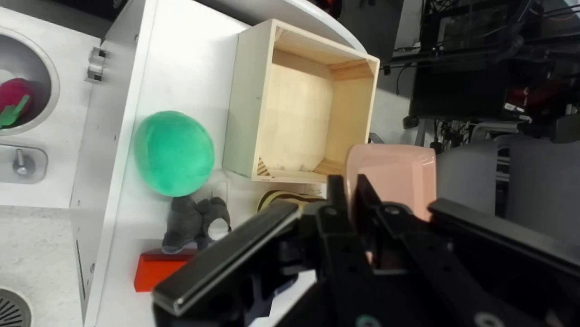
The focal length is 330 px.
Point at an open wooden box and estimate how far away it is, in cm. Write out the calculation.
Pixel: (299, 109)
Edge pixels: (230, 95), (370, 116)
Apparent size = √((370 - 230)² + (116 - 95)²) = 142 px
Real size ≈ 14.6 cm
Depth = focal length · real size / apparent size = 330 · 14.6 / 142 = 33.9 cm
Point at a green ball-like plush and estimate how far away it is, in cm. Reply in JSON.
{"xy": [175, 152], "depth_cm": 24.3}
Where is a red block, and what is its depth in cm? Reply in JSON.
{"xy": [158, 270], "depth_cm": 29.4}
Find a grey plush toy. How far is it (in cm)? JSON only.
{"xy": [194, 223], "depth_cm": 29.1}
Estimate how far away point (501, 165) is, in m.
1.46
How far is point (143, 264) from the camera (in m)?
0.29
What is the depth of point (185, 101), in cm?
29.7
